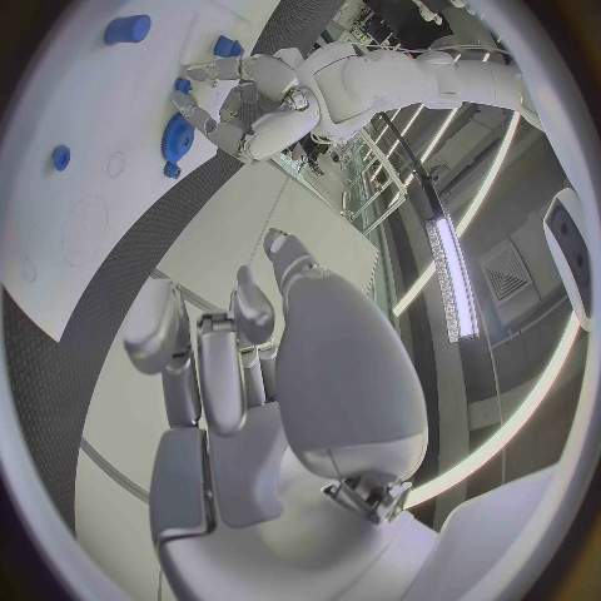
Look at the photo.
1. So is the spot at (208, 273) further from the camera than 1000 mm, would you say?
Nope
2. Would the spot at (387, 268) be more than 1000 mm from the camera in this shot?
Yep
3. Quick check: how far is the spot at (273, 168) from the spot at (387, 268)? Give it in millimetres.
1646 mm
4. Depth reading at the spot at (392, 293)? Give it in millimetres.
1771 mm
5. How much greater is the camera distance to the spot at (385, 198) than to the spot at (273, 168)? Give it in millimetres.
1364 mm
